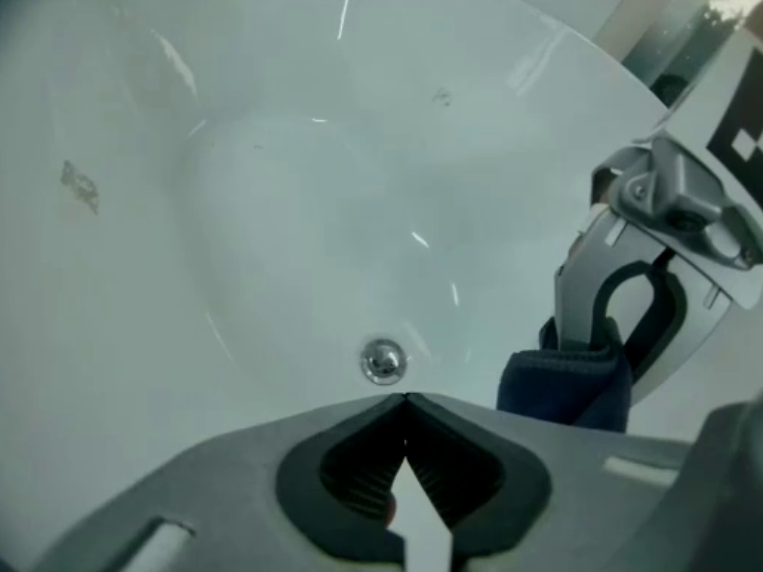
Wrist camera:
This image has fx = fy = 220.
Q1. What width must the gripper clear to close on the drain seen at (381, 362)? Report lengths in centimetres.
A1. I'd put it at 6.8 centimetres.

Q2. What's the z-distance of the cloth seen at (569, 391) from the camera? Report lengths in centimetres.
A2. Its depth is about 8.7 centimetres.

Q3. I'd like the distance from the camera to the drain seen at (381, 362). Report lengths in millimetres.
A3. About 320 millimetres from the camera.

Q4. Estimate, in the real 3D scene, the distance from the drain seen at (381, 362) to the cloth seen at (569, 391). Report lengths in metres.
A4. Close to 0.267 metres.

